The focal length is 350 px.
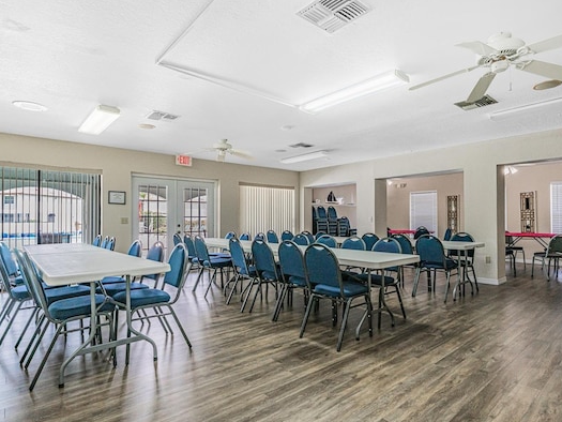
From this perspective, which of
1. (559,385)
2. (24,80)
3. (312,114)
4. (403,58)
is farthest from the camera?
(312,114)

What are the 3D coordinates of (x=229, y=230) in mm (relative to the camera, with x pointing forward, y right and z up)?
(8335, -1226, -475)

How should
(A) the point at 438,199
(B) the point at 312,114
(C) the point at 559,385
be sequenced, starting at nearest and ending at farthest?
1. (C) the point at 559,385
2. (B) the point at 312,114
3. (A) the point at 438,199

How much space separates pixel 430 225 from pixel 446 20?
29.3 feet

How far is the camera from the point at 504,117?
4.52 m

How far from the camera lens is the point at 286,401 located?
213 centimetres

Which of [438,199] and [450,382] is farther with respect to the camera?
[438,199]

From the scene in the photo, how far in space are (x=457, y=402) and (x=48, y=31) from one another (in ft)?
12.3

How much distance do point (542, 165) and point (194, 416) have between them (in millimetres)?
9776

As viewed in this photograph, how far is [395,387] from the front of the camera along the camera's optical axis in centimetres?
229

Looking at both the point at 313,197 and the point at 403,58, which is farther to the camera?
the point at 313,197

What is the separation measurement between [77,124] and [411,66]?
15.2 feet

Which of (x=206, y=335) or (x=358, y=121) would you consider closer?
(x=206, y=335)

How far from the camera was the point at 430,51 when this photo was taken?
2.81m

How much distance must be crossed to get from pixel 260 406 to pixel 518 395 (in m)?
1.64

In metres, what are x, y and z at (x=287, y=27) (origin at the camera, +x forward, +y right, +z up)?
(2.47, 0.05, 1.31)

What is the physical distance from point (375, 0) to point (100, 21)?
1.86 meters

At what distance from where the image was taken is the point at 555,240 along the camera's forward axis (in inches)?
258

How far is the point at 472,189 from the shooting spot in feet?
20.5

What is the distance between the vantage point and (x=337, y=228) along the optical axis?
9.80 metres

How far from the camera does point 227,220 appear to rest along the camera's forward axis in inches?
326

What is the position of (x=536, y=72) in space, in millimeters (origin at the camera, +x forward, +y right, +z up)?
(2578, 1946, 1054)

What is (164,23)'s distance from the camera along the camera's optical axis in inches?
96.4
